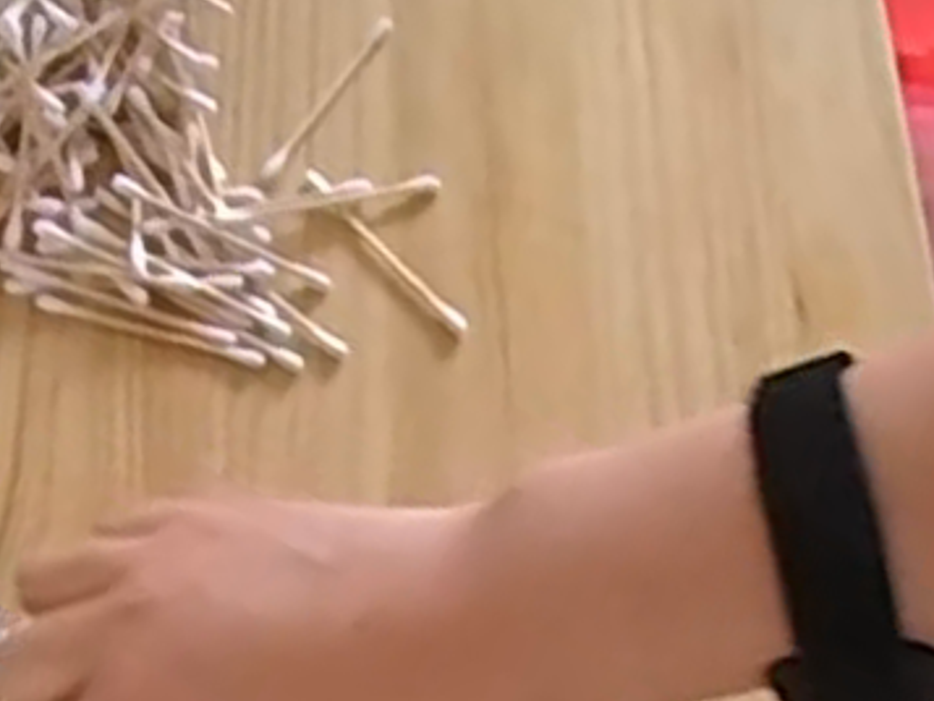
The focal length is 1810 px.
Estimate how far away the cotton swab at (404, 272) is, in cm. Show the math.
Endpoints: (343, 218), (465, 337)
Real size ≈ 5.2 cm
Apparent size = √((465 − 343)² + (337 − 218)²) = 170 px
Depth = focal length × real size ÷ apparent size = 1810 × 5.2 ÷ 170 = 55.4 cm
